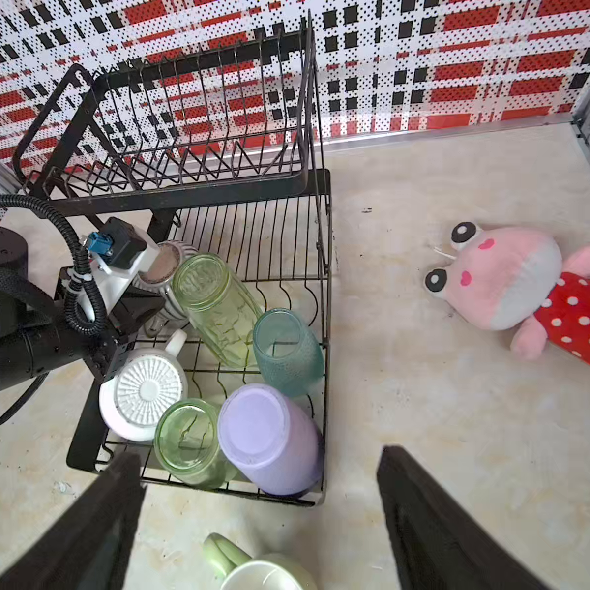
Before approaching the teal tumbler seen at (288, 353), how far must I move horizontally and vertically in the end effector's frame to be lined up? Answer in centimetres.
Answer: Right by 2.8 centimetres, down by 10.6 centimetres.
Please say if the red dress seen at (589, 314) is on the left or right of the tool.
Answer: Right.
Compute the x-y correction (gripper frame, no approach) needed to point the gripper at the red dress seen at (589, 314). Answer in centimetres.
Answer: Right by 32.5 centimetres, down by 7.7 centimetres.
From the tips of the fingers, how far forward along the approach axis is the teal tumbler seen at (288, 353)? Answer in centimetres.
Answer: ~20.0 centimetres.
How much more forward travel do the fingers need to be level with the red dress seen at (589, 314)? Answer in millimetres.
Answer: ~220 millimetres.
